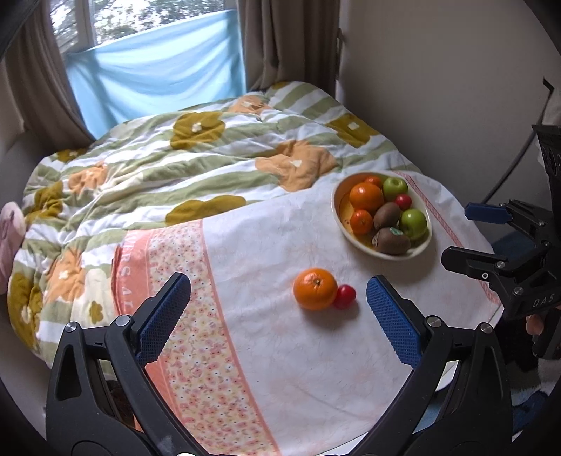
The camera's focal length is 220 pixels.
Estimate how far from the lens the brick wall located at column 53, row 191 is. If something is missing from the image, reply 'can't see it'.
can't see it

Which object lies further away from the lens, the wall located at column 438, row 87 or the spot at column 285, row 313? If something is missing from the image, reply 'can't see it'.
The wall located at column 438, row 87.

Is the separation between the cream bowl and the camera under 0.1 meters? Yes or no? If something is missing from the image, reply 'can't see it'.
No.

